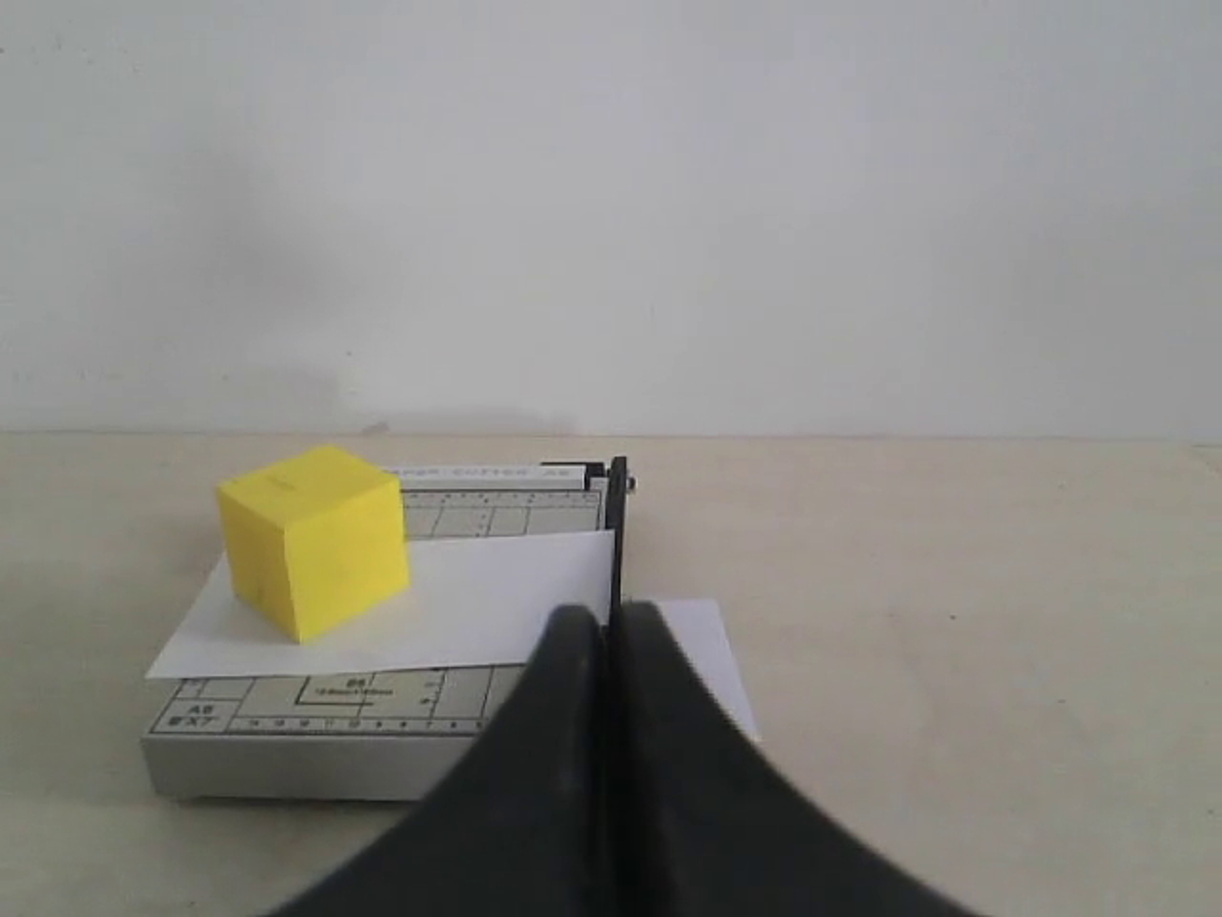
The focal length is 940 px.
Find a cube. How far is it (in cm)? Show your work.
Location: (312, 524)
Edges: (232, 573), (404, 510)
Span in pixels = √((404 − 232)² + (573 − 510)²) = 183 px
True span ≈ 8.5 cm
Distance = focal length × true span / span in pixels = 940 × 8.5 / 183 = 43.7 cm
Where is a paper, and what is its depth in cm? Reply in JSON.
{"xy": [694, 619], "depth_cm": 49.0}
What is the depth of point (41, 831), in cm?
37.2
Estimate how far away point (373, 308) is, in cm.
66.7
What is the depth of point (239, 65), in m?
0.597
